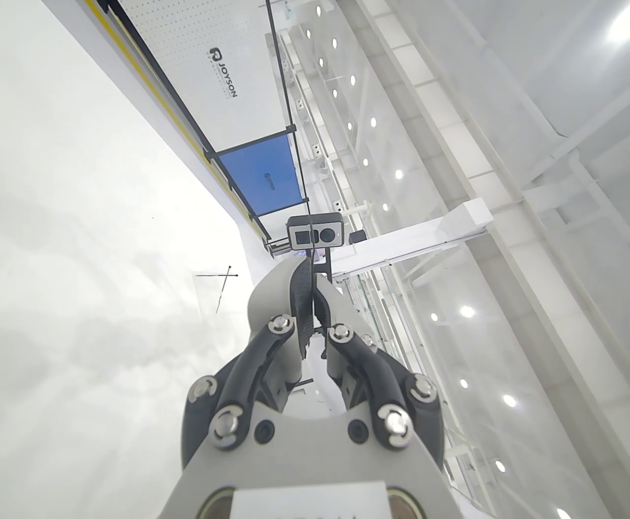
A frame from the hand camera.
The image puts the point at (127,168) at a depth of 0.32 m.
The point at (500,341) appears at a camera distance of 3.41 m.
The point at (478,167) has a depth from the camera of 3.32 m.
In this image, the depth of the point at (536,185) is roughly 2.89 m.
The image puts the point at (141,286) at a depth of 0.28 m.
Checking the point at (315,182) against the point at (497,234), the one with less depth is the point at (497,234).
